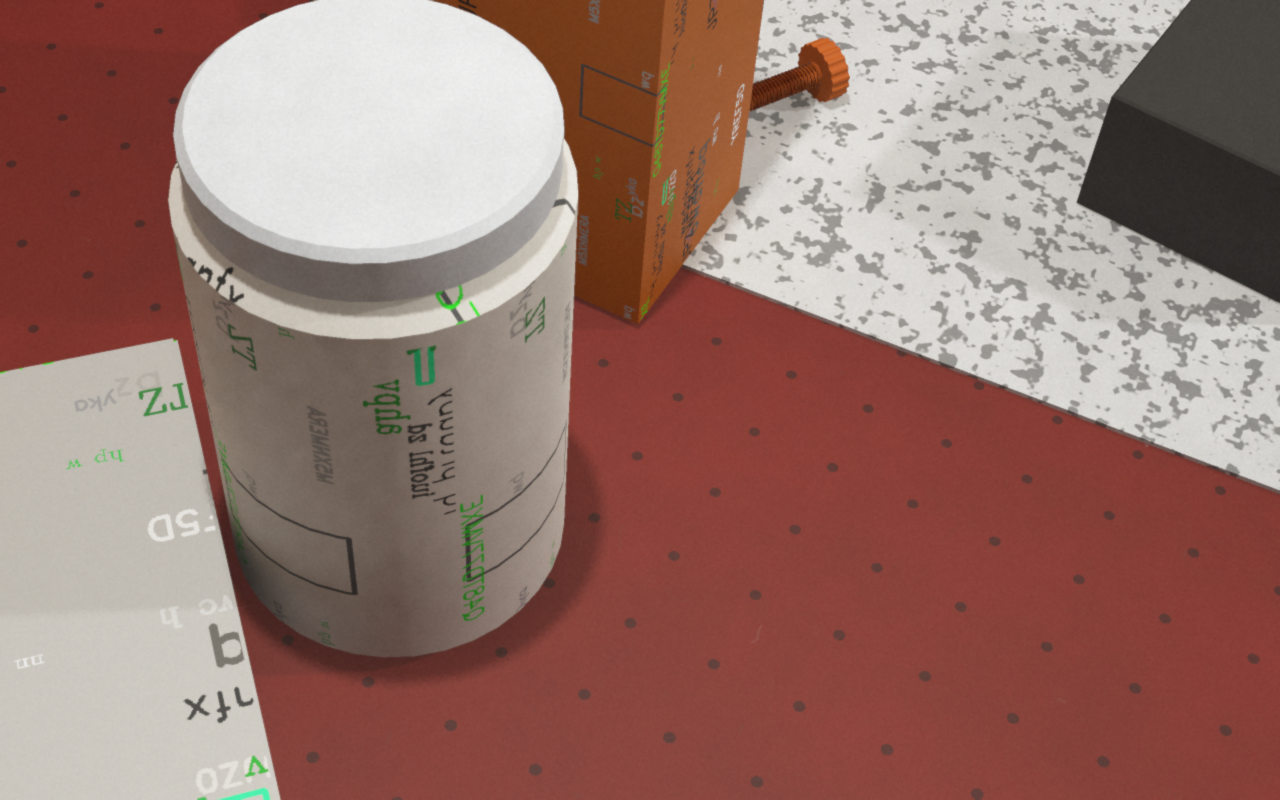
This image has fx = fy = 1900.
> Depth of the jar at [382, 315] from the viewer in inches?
14.6
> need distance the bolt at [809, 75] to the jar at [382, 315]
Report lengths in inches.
10.2
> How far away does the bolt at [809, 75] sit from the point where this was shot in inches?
23.3
